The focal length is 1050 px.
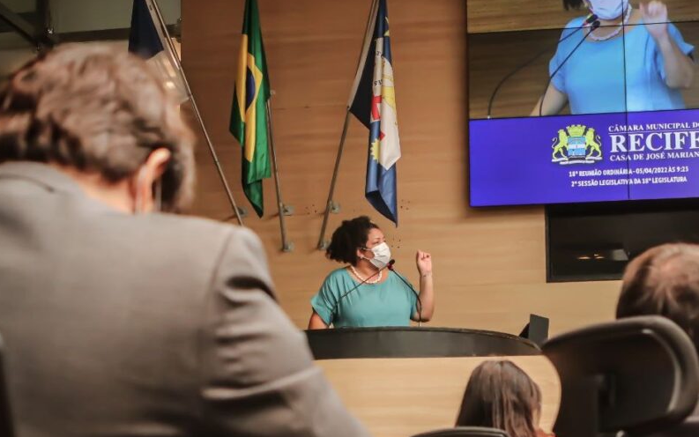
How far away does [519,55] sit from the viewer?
25.0ft

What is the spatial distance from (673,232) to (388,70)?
7.59 ft

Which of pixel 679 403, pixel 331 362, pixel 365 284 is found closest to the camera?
pixel 679 403

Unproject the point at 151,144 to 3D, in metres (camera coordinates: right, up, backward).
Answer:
(-0.20, 0.08, -1.08)

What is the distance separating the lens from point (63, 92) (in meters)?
1.06

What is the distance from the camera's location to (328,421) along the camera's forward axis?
869 millimetres

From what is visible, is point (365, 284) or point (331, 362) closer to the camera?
point (331, 362)

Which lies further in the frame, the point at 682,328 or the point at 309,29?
the point at 309,29

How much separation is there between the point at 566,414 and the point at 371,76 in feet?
20.2

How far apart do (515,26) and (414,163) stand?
125cm

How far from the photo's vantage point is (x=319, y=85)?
826 cm

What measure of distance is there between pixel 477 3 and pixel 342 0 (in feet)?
3.78

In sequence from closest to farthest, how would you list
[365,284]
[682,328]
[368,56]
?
[682,328] < [365,284] < [368,56]

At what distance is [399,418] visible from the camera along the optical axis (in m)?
4.51

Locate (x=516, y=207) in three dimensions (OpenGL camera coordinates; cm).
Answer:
(123, 8, -769)

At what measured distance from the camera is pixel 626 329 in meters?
1.22

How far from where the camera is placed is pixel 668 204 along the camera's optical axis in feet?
24.2

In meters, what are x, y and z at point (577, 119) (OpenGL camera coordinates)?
(1.63, 0.71, -7.43)

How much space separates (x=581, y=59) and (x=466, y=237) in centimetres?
153

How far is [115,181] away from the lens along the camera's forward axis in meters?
1.06

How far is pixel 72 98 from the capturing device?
1.06m

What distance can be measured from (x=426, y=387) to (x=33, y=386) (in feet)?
12.4

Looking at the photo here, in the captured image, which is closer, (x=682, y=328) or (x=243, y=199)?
(x=682, y=328)
